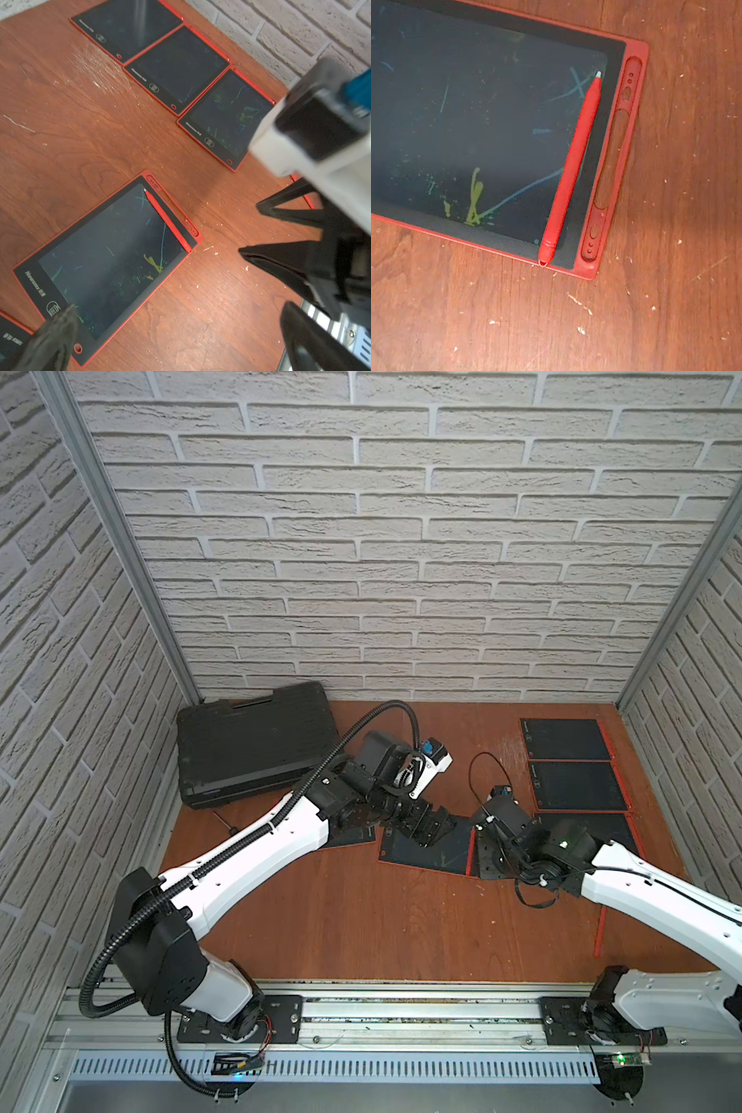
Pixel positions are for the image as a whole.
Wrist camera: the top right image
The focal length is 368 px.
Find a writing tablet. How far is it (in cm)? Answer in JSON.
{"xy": [448, 112], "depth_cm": 23.8}
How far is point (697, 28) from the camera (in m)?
0.237
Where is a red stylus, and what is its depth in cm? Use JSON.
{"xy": [571, 170], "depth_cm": 23.2}
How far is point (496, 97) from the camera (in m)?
0.237
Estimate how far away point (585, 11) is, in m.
0.240
